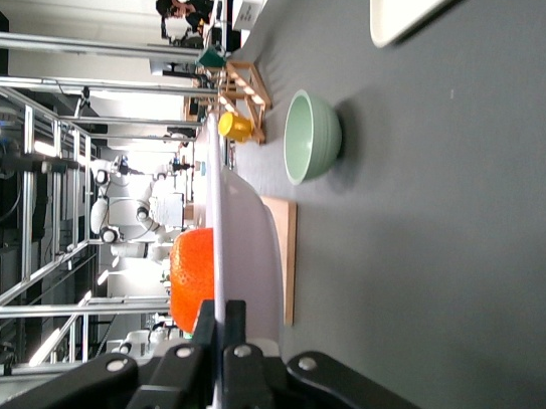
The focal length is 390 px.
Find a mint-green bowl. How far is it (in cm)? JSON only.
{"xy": [313, 129], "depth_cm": 51.0}
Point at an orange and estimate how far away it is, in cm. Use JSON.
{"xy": [192, 252], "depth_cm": 20.8}
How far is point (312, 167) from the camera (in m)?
0.53
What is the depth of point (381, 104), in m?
0.44
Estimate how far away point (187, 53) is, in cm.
146.7
